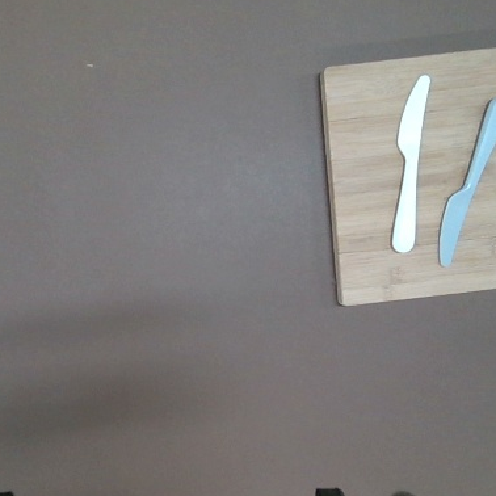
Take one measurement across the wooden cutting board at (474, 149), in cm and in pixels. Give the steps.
True size ≈ 23.8 cm
Opposite edges: (464, 52), (490, 287)
Apparent size = √((490 - 464)² + (287 - 52)²) = 236 px
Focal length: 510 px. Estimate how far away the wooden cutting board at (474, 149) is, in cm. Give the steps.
Depth = focal length × true size / apparent size = 510 × 23.8 / 236 = 51.4 cm
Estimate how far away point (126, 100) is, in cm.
50.9
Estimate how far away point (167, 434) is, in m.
0.557
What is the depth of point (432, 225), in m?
0.519
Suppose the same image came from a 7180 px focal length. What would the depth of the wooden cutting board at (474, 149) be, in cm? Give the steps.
Depth = focal length × true size / apparent size = 7180 × 23.8 / 236 = 724.1 cm
